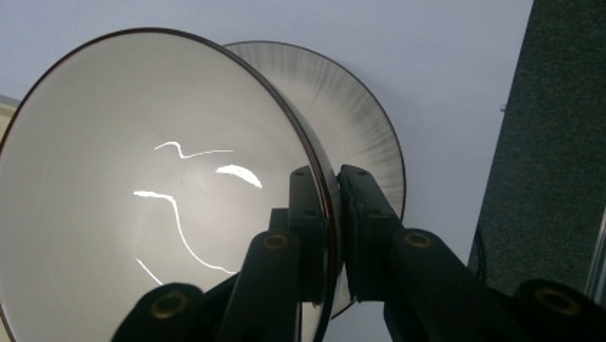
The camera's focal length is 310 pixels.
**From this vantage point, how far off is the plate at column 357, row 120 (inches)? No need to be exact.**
8 inches.

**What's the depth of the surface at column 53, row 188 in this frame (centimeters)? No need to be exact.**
12 centimeters.

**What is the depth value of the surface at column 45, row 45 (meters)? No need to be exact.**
0.24 meters.

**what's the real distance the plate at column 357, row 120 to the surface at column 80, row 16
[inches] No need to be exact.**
9 inches.

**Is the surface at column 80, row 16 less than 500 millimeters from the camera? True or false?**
True.

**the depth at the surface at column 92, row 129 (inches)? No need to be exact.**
4 inches.

